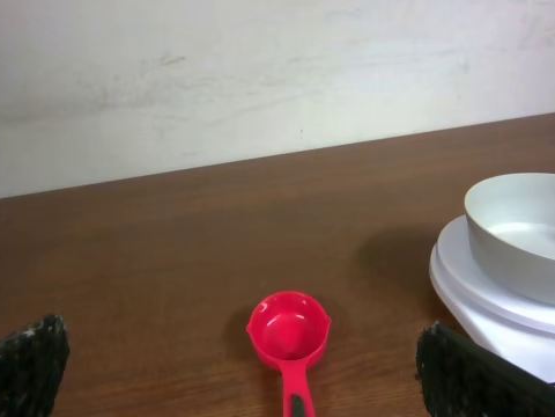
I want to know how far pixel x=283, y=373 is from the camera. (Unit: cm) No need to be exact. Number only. 26
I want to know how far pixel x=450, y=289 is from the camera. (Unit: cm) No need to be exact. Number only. 31
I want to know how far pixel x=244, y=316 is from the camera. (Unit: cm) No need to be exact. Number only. 33
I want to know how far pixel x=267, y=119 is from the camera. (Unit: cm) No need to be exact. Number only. 60
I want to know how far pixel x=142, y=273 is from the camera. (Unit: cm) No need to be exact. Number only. 39
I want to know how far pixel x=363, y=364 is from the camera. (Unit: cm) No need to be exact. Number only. 28
